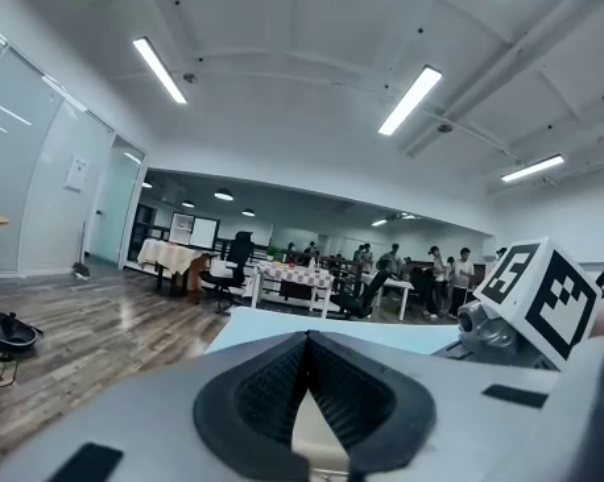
Question: How far does the camera sit from the point at (230, 204) in cm?
Answer: Its depth is about 471 centimetres.

Question: How far does the camera sit from the point at (423, 84) in cm?
Answer: Its depth is about 144 centimetres.

Question: How far does the camera sit from the point at (310, 99) in cm?
Answer: Its depth is about 299 centimetres.

Question: How far does the camera sit from the point at (343, 66) in cm?
Answer: Its depth is about 223 centimetres.

Question: How far does the camera sit from the point at (352, 111) in cm?
Answer: Its depth is about 306 centimetres.

